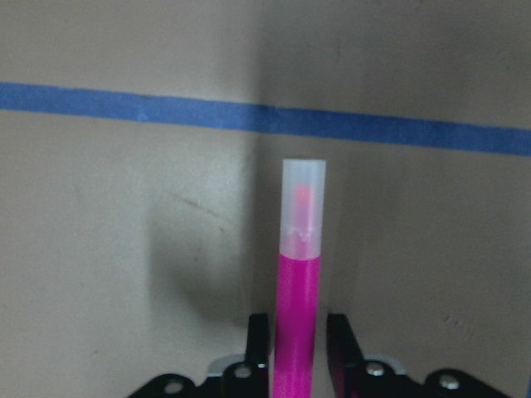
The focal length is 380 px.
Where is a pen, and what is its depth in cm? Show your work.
Location: (303, 176)
Opposite edges: (278, 277), (318, 279)
Size in pixels = √((318 - 278)² + (279 - 277)²) = 40 px
Physical size ≈ 1.5 cm
Distance = focal length · physical size / size in pixels = 380 · 1.5 / 40 = 14.2 cm
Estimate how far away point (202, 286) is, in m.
0.15
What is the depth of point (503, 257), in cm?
15.3
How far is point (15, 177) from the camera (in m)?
0.14
